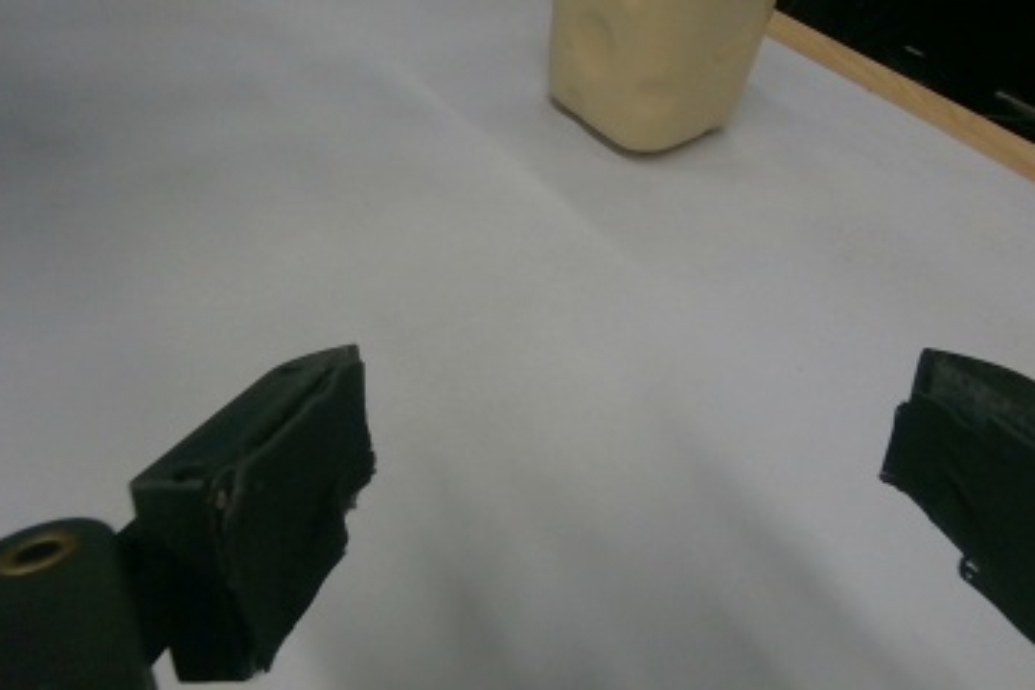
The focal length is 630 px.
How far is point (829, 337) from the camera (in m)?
0.248
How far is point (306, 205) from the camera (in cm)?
26.0
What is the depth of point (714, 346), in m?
0.237
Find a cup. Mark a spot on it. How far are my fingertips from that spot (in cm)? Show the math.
Where the fingertips would meet: at (617, 380), depth ≈ 11.2 cm
Cup: at (656, 67), depth ≈ 27.1 cm
Ahead = object depth - fingertip depth = 27.1 - 11.2 = 15.9 cm
Right of the fingertips ≈ 3.0 cm
Down from the fingertips ≈ -12.7 cm
Total distance = √(ahead² + right² + down²) = √(15.9² + 3.0² + (-12.7)²) = 20.6 cm
